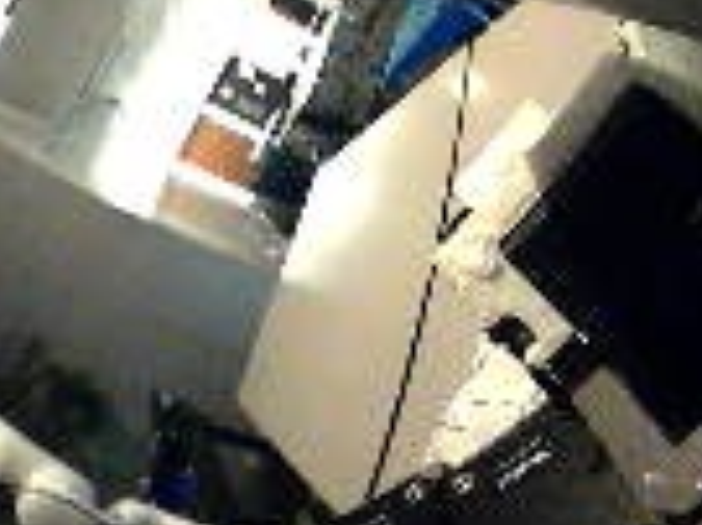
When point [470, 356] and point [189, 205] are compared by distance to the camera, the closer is point [470, 356].
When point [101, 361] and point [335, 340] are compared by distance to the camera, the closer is point [335, 340].
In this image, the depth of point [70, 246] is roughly 191 centimetres.
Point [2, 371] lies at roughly 173 centimetres from the camera.
